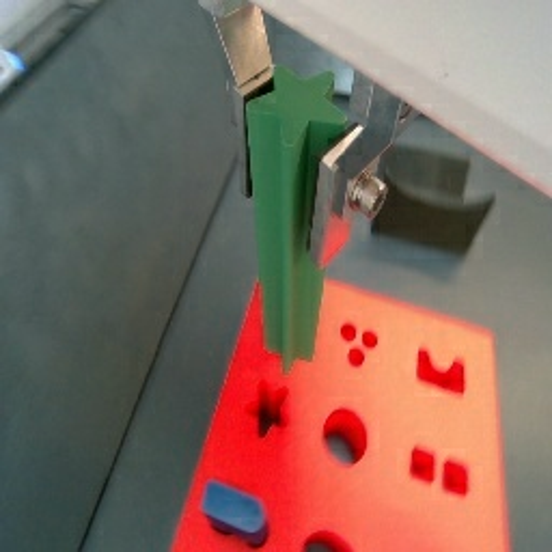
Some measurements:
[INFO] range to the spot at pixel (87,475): 11.4 inches
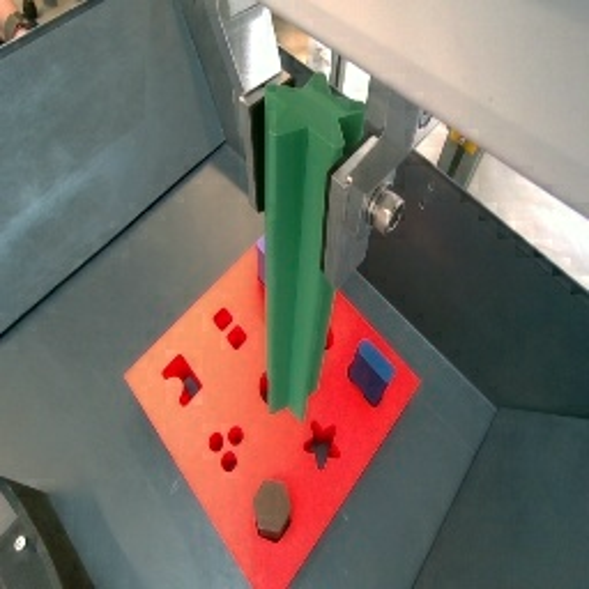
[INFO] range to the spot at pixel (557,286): 13.0 inches
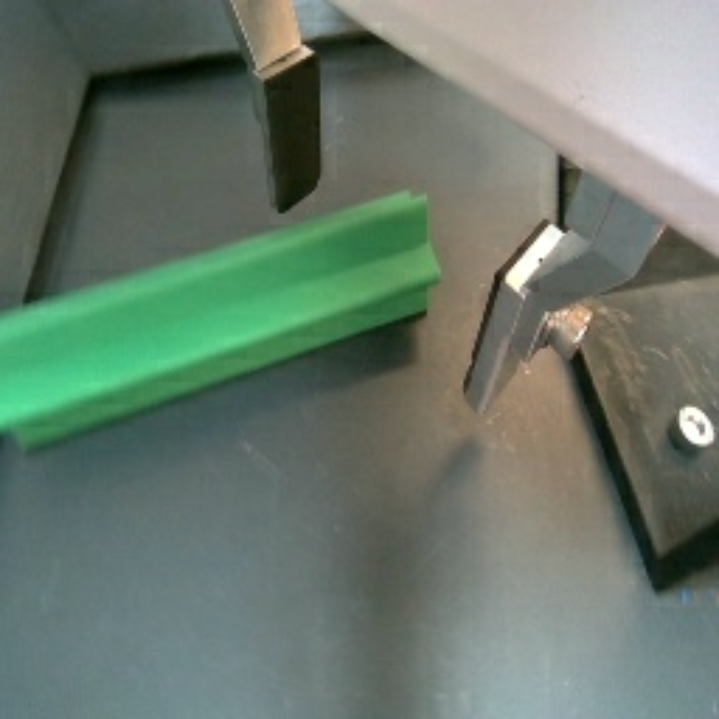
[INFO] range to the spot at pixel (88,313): 5.3 inches
